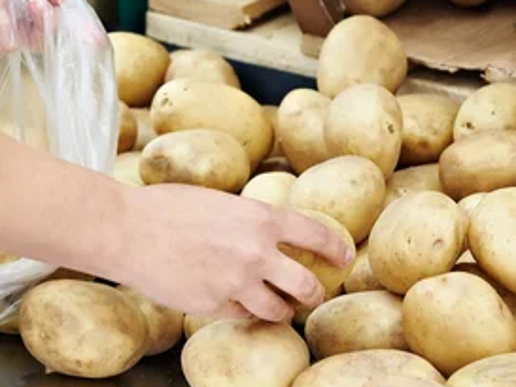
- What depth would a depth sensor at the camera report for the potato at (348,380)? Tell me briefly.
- It's roughly 4.3 feet from the lens.
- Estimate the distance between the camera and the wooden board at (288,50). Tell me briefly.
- Roughly 5.7 feet from the viewpoint.
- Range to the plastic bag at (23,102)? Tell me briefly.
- Its depth is about 4.7 feet.
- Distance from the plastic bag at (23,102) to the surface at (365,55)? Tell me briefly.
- I get 1.1 feet.
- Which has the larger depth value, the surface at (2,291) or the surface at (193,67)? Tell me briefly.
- Farther: the surface at (193,67)
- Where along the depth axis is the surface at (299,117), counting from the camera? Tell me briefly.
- About 5.2 feet from the camera.
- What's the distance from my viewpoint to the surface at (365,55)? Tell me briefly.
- Roughly 5.3 feet from the viewpoint.
